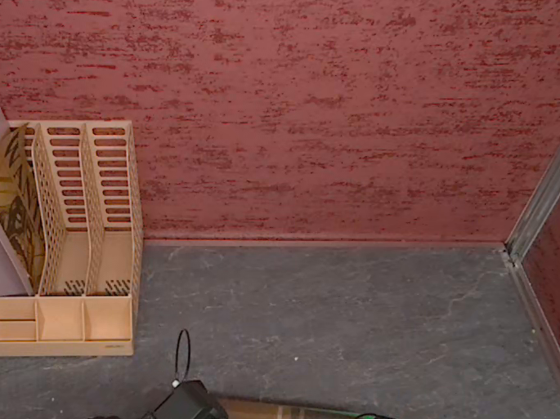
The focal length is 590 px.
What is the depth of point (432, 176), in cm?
114.4
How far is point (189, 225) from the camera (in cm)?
124.9
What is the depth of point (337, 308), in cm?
113.3
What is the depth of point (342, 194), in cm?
117.5
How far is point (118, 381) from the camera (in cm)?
102.2
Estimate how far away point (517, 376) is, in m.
1.04
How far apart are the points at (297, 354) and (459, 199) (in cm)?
47.2
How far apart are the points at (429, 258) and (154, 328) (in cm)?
58.6
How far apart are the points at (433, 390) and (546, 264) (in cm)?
40.8
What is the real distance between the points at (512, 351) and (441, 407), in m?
0.20
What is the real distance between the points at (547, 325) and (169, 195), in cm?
79.2
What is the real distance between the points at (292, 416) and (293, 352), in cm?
23.3
